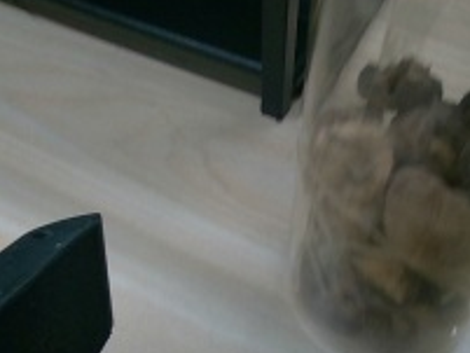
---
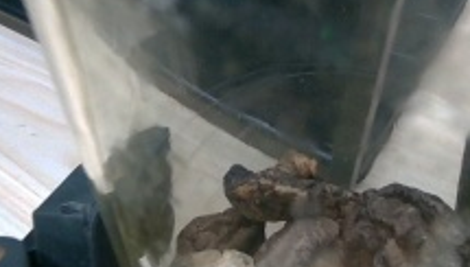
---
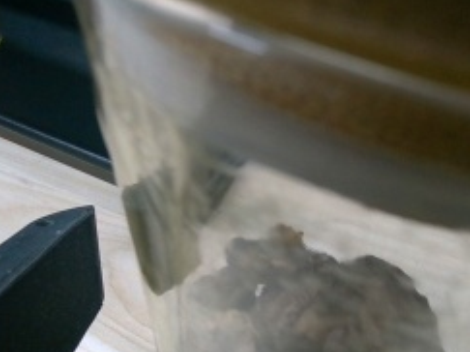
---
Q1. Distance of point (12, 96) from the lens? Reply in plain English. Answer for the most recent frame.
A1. I'd estimate 228 mm.

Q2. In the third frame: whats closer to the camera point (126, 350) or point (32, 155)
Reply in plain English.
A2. Point (126, 350) is in front.

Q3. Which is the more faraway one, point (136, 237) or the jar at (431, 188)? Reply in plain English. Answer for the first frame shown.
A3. I think point (136, 237).

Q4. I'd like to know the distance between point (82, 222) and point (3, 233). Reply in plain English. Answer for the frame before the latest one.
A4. roughly 134 mm

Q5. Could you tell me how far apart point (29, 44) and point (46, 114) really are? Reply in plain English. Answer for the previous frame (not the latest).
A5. 64 mm

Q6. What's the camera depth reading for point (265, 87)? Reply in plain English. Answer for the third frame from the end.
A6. Approximately 209 mm.

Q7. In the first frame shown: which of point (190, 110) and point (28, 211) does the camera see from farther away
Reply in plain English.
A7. I think point (190, 110).

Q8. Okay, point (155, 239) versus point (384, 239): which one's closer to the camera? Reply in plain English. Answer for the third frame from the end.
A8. Looks like point (384, 239).

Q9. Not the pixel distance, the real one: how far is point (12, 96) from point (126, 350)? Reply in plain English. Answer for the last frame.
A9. About 149 mm.

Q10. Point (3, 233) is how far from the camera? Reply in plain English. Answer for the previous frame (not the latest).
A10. Close to 186 mm.

